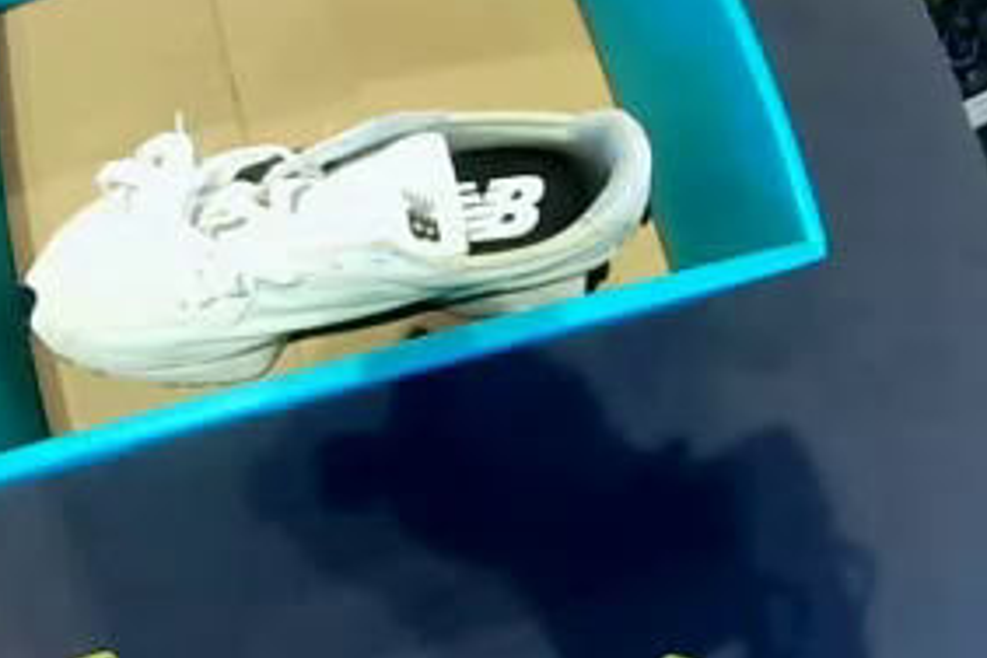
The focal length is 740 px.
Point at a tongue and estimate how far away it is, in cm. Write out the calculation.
Pixel: (393, 197)
Endpoints: (310, 226), (456, 190)
Size in the image = sqrt((456 - 310)**2 + (226 - 190)**2) = 150 px
Actual size ~ 5.9 cm
Depth = focal length * actual size / size in the image = 740 * 5.9 / 150 = 29.1 cm
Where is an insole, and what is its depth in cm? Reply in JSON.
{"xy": [526, 197], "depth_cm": 33.8}
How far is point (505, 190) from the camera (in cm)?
33.9
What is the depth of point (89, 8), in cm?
37.1
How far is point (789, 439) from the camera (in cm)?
39.8
